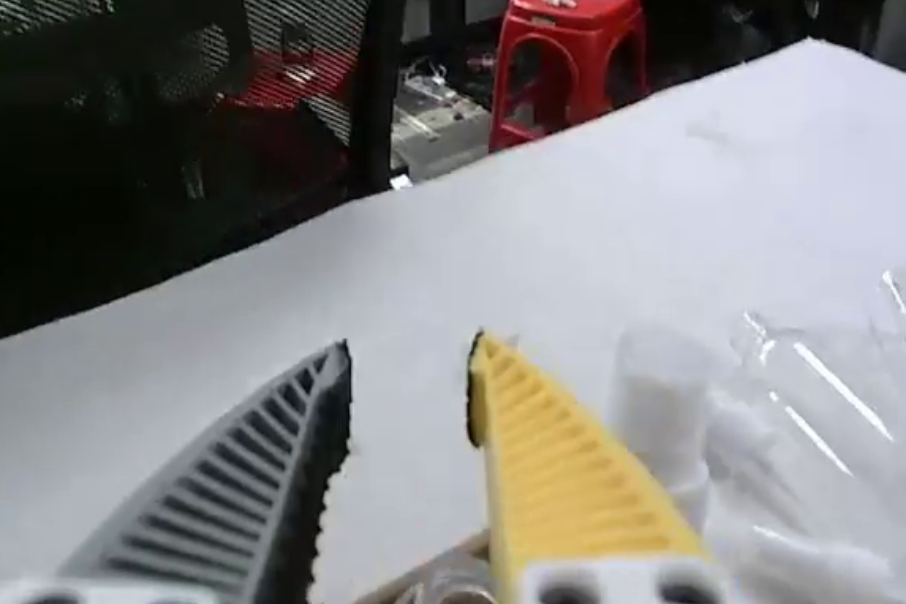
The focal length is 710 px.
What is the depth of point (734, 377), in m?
0.319
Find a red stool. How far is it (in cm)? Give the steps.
Position in the image: (573, 41)
Edge pixels: (495, 63), (645, 63)
Apparent size = 645 − 495 = 150 px
Real size ≈ 37.6 cm
Depth = focal length × real size / apparent size = 710 × 37.6 / 150 = 178.0 cm
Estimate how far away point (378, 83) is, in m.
0.572
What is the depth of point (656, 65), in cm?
196.6
